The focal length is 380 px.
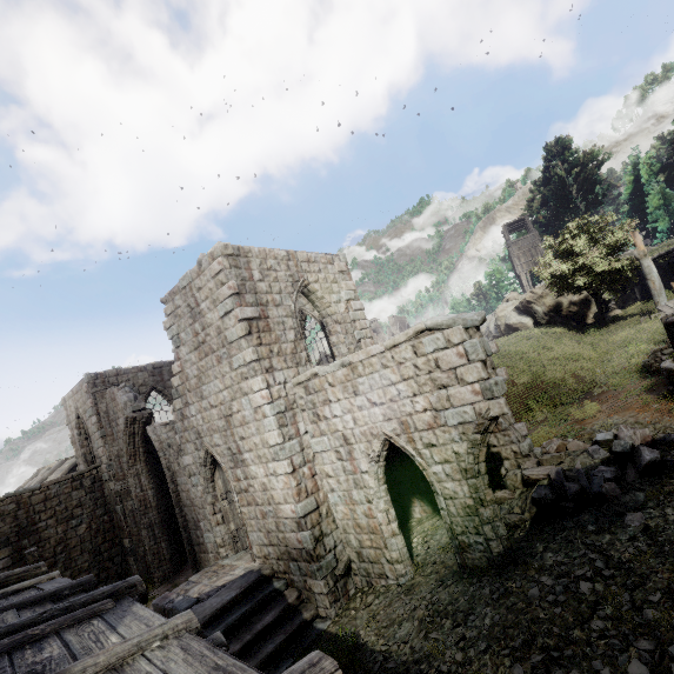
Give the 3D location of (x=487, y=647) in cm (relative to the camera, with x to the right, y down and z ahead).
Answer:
(259, 535, 630)

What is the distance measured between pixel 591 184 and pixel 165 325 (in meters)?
46.6

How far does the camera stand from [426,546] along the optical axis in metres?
10.8

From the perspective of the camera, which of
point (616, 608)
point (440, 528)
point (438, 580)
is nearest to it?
point (616, 608)

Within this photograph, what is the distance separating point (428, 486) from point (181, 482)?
9571mm

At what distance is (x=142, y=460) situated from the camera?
58.6ft

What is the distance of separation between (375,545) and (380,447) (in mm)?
2882

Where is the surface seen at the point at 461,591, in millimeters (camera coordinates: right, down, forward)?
(2711, 5542, 8007)

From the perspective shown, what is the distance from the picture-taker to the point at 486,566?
818cm

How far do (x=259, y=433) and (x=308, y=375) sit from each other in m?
2.26

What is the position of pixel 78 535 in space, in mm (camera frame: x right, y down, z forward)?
(-12332, 9520, 18261)

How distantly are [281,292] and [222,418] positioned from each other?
15.0 feet

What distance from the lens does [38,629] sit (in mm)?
4573

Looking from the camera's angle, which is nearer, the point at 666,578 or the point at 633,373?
the point at 666,578

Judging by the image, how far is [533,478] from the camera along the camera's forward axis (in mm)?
9446

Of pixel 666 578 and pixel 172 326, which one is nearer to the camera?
pixel 666 578

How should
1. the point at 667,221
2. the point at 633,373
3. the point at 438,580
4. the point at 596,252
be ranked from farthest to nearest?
the point at 667,221
the point at 596,252
the point at 633,373
the point at 438,580

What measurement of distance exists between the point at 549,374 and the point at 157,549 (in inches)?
765

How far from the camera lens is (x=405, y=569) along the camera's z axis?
9.71 m

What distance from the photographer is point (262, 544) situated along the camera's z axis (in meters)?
11.8

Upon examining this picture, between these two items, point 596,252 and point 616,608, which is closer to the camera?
point 616,608

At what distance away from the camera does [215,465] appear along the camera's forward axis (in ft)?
48.8

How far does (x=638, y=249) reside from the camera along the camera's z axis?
2059cm
